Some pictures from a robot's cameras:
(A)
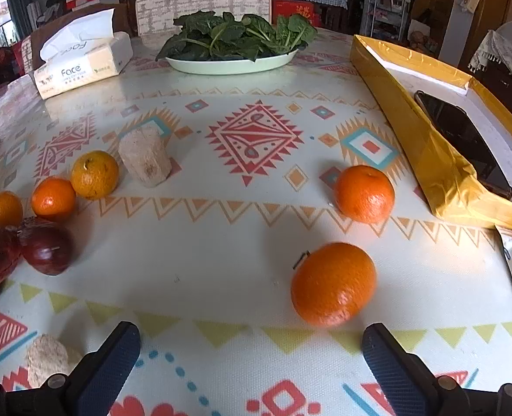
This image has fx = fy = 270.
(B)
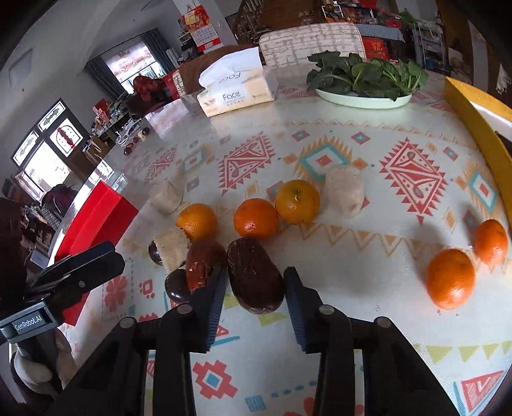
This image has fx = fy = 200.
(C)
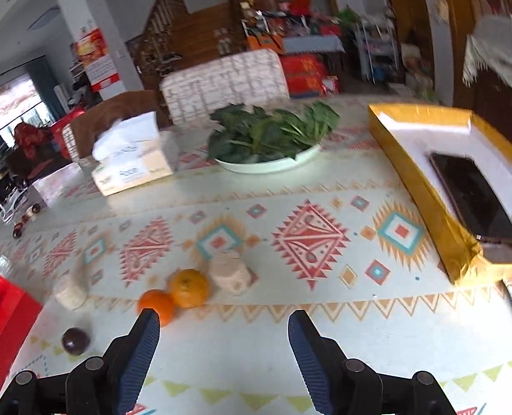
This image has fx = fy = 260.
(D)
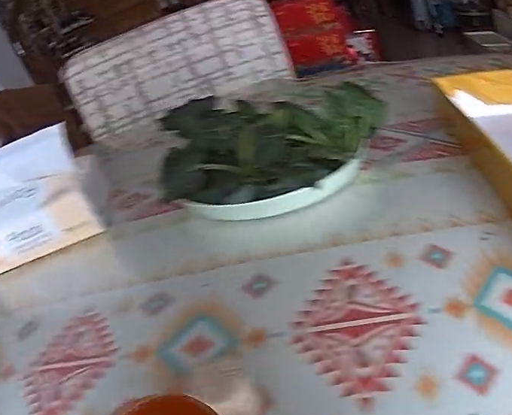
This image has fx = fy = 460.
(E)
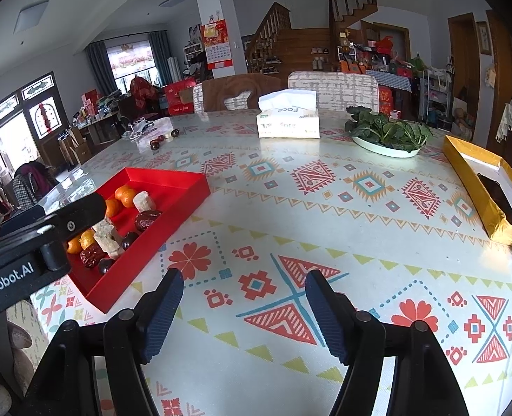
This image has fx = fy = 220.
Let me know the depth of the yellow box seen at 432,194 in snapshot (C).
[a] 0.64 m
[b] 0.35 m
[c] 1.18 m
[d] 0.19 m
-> d
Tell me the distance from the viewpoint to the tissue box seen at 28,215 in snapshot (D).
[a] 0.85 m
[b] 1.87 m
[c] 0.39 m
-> c
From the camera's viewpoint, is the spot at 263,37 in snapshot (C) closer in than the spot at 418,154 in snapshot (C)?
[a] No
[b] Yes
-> a
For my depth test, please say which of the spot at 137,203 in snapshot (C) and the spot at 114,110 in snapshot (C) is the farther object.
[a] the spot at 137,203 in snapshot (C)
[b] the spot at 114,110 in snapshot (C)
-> b
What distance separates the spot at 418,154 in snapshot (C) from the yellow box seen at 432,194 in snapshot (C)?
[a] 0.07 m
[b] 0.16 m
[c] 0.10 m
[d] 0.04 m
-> b
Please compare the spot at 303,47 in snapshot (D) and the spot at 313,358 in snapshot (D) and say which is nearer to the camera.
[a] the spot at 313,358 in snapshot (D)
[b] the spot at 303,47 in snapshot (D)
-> a
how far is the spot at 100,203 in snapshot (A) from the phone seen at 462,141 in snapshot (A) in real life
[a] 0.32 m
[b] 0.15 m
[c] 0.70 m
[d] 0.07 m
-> a
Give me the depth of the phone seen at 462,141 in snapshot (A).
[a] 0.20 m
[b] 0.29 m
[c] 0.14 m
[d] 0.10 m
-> a
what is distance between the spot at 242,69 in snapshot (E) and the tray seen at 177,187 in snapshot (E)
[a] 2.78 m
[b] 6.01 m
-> a
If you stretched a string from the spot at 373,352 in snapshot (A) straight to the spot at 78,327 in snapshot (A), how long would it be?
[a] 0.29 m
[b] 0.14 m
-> b
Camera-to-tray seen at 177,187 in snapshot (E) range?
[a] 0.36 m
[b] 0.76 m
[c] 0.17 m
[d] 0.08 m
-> a
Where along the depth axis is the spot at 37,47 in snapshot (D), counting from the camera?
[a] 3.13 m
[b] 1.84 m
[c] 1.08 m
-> a
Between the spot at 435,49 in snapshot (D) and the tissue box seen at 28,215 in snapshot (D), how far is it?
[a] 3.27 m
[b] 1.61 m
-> a
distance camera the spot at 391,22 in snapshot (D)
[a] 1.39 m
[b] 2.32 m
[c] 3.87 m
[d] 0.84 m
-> c
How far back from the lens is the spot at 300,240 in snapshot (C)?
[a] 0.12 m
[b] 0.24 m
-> b
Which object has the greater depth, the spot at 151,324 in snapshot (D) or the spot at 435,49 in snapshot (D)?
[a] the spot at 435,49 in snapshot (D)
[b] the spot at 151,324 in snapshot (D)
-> a
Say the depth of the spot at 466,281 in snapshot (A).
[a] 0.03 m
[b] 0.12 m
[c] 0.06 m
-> b
